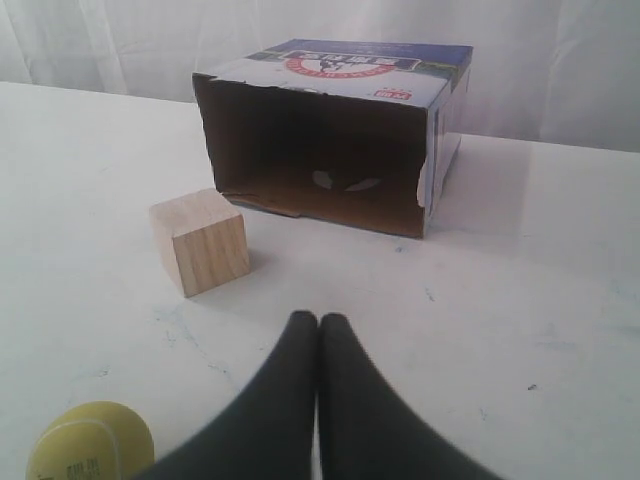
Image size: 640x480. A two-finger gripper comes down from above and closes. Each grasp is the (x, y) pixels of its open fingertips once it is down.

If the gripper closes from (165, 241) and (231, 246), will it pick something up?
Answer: No

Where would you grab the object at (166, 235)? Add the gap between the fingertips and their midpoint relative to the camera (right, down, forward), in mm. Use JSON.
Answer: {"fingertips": [[150, 237], [251, 241]], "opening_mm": 90, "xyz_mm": [-102, 17, 427]}

